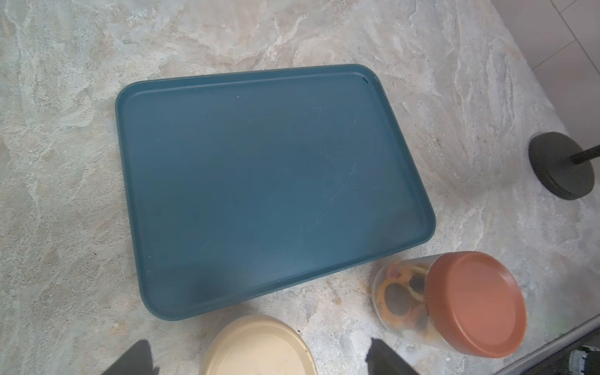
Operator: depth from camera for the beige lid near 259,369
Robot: 15.9 centimetres from the camera.
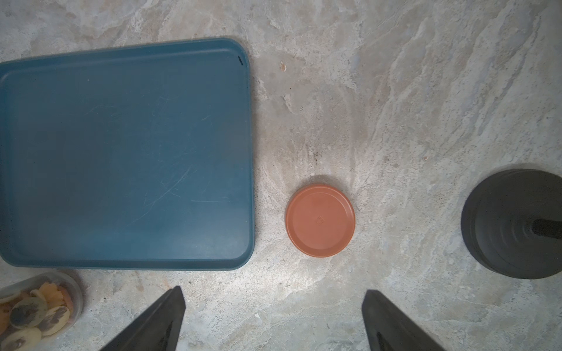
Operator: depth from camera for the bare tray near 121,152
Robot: 26.8 centimetres from the camera.
